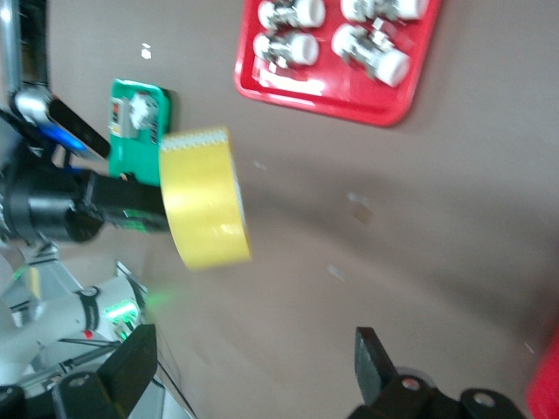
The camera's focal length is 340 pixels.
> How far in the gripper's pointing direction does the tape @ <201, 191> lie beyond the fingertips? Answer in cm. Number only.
8.8
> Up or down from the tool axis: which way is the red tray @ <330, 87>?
up
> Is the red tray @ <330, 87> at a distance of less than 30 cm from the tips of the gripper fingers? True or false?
false
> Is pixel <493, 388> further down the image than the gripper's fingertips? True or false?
true
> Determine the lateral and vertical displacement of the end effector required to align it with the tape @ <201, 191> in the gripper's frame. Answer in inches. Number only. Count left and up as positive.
[1.8, 2.5]
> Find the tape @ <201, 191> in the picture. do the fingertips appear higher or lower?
lower
